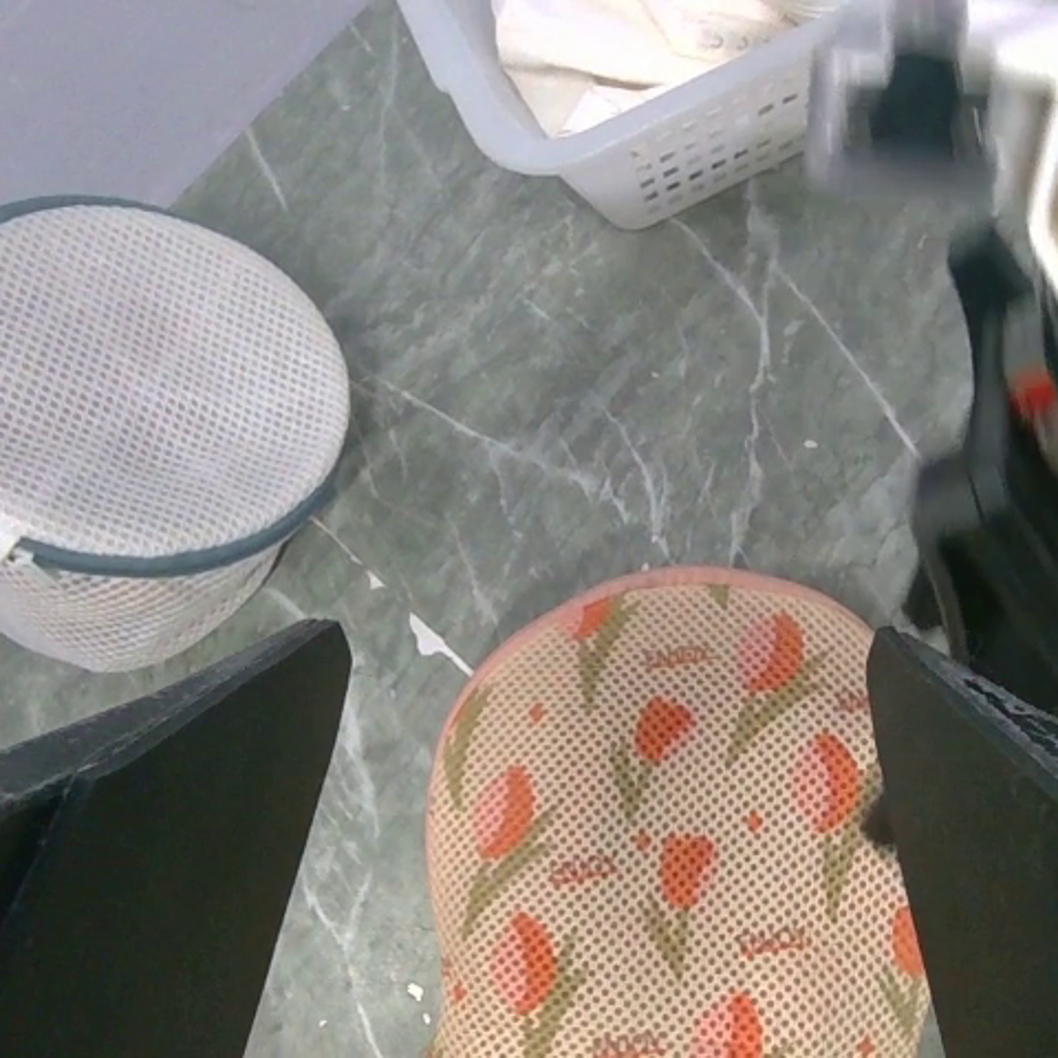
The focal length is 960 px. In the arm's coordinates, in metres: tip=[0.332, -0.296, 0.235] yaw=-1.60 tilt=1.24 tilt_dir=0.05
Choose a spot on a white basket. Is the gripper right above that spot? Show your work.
White basket: at (104, 373)
Going straight down, the gripper lands at: (745, 764)
Offset right in the image ≈ -0.232 m
Offset up in the image ≈ 0.139 m
Image right, in the arm's axes = (cos(yaw), sin(yaw)) = (cos(-1.60), sin(-1.60)) = (-0.029, -1.000)
Image up, in the arm's axes = (-sin(yaw), cos(yaw)) = (1.000, -0.029)
Move = offset right · image right + offset up · image up = -0.232 · (-0.029, -1.000) + 0.139 · (1.000, -0.029) = (0.146, 0.228) m
Goal = tip + move = (0.332, -0.296) + (0.146, 0.228) = (0.478, -0.068) m
Length of the move = √(0.146² + 0.228²) = 0.271 m
Lined up (within 0.02 m)? 0.271 ≥ 0.02, so no
